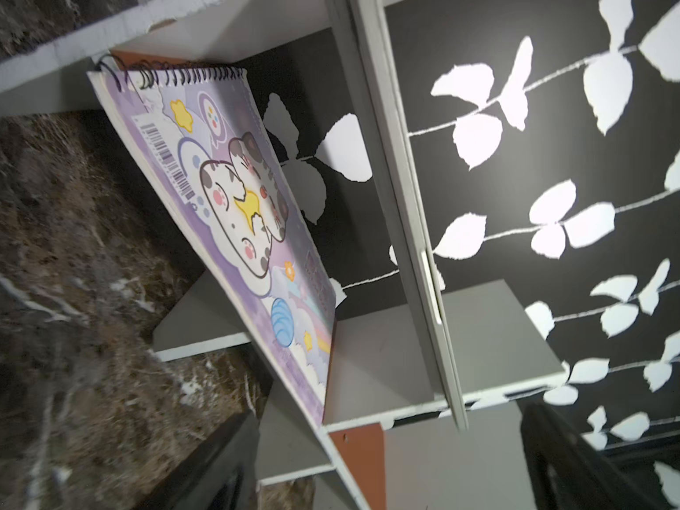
1. How far is it from the fingertips to the pastel cat spiral notebook at 242,205?
Something like 201mm.
